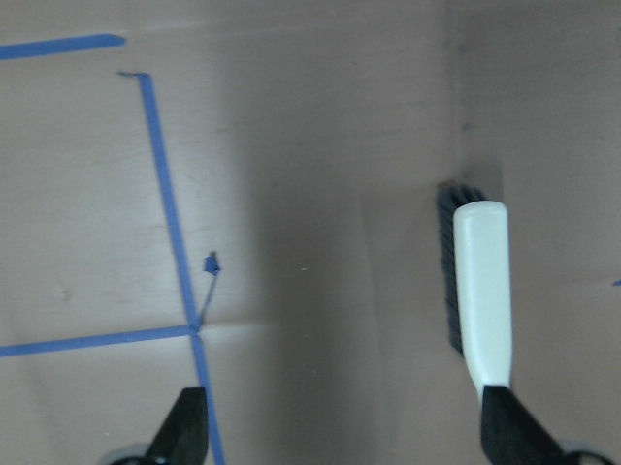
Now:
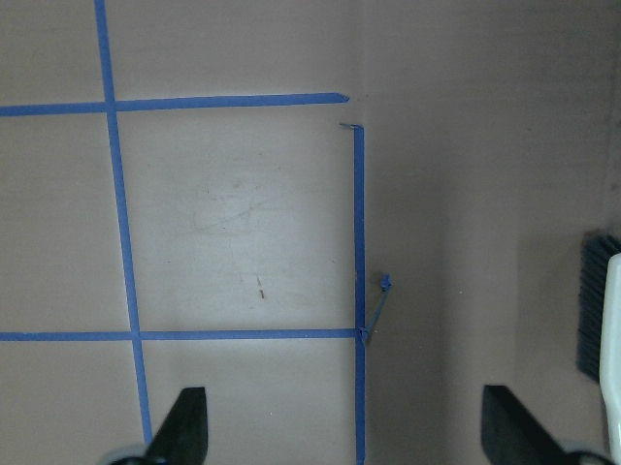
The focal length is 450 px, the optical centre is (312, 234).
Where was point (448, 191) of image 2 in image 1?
[269, 148]
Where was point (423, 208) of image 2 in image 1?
[242, 173]
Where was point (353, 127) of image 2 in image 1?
[137, 76]
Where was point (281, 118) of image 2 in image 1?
[45, 74]
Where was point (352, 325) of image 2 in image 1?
[183, 322]
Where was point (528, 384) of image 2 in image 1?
[397, 365]
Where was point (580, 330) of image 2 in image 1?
[448, 299]
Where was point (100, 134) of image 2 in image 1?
out of view
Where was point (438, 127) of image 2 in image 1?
[243, 69]
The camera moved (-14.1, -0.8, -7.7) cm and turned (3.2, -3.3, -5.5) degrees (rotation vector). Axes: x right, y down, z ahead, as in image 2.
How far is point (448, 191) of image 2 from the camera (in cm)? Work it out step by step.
Match in image 1: (269, 148)
Lens distortion: small
Without the rotation = (269, 148) rotated by (-3.2, 3.3, 5.5) degrees = (302, 172)
Shift in x = 302 - 448 = -146 px
Pixels from centre = 302 - 312 = -10 px
Depth = (focal length * move right - pixels from centre * move ahead) / shift = (450 * (-14.1) - (-10) * (-7.7)) / (-146) = (-6345 - 77) / (-146) = -6422 / (-146) = 44.0 cm
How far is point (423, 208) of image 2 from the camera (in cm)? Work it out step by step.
Match in image 1: (242, 173)
Lens distortion: small
Without the rotation = (242, 173) rotated by (-3.2, 3.3, 5.5) degrees = (274, 194)
Shift in x = 274 - 423 = -149 px
Pixels from centre = 274 - 312 = -38 px
Depth = (focal length * move right - pixels from centre * move ahead) / shift = (450 * (-14.1) - (-38) * (-7.7)) / (-149) = (-6345 - 292.6) / (-149) = -6637.6 / (-149) = 44.5 cm
